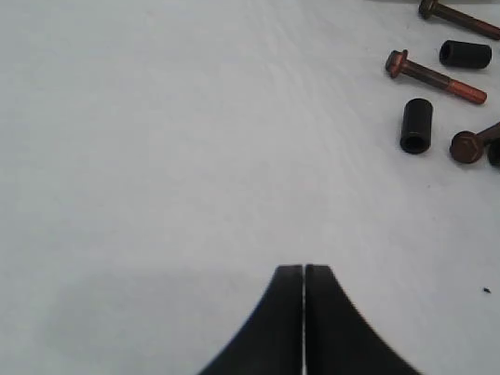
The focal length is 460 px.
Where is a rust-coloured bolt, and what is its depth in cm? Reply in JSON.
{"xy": [398, 64], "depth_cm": 31.4}
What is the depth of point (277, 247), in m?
0.219
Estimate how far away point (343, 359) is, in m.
0.074
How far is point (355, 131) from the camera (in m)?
0.282
